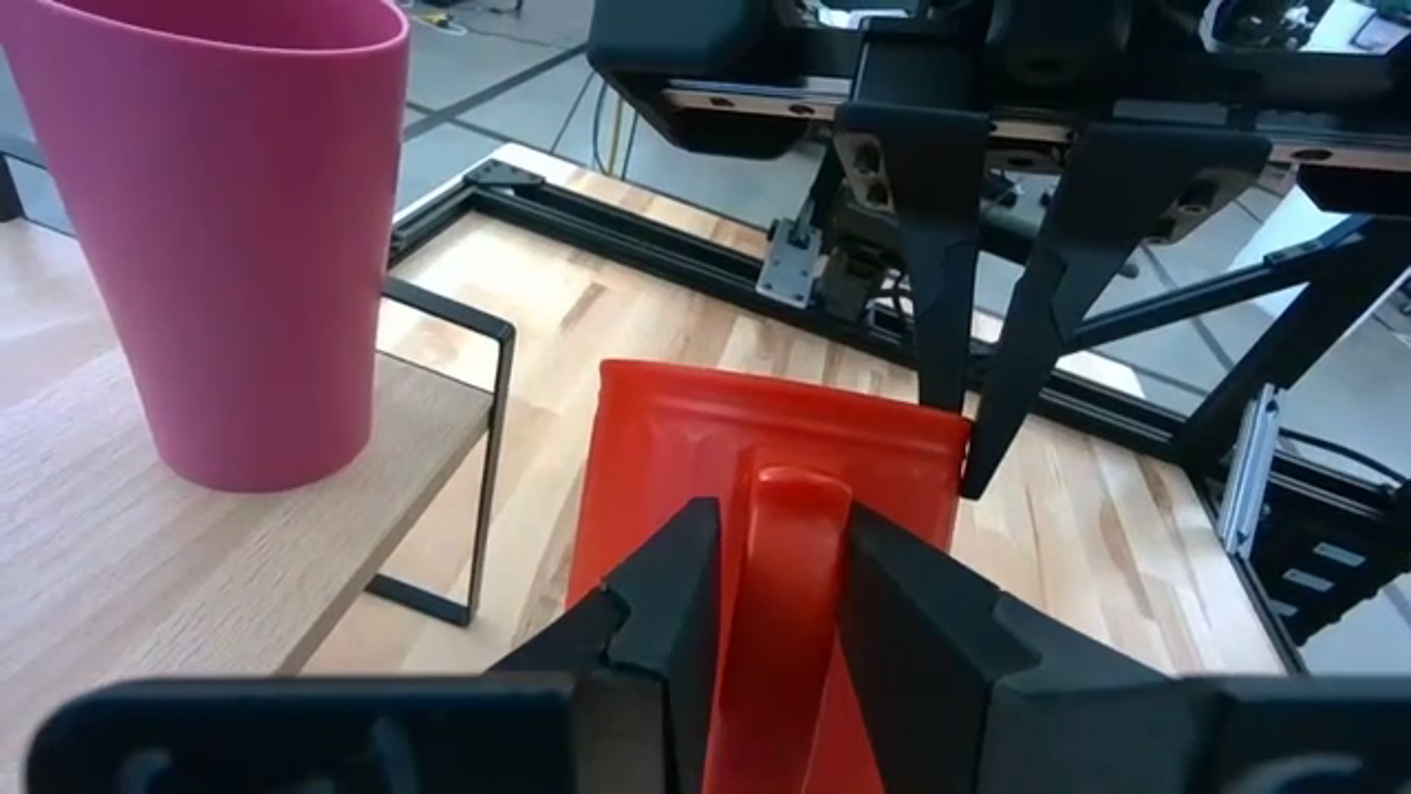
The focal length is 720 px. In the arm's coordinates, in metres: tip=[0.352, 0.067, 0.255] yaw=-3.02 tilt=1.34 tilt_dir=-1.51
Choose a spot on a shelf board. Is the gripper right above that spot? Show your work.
Shelf board: pixel (133, 550)
Spot straight below the gripper: (778, 528)
Error right in the picture ≈ -0.141 m
Error up in the picture ≈ 0.052 m (measured parallel to the ground, though from here the point appears below the landing spot)
Picture right, in the arm's axes = (cos(yaw), sin(yaw)) = (cos(-3.02), sin(-3.02)) = (-0.993, -0.121)
Picture up, in the arm's axes = (-sin(yaw), cos(yaw)) = (0.121, -0.993)
Move = error right * picture right + error up * picture up = -0.141 * (-0.993, -0.121) + 0.052 * (0.121, -0.993) = (0.146, -0.035) m
Goal = tip + move = (0.352, 0.067) + (0.146, -0.035) = (0.498, 0.032) m
Length of the move = sqrt(0.146^2 + (-0.035)^2) = 0.150 m
Lined up (within 0.02 m)? 0.150 >= 0.02, so no
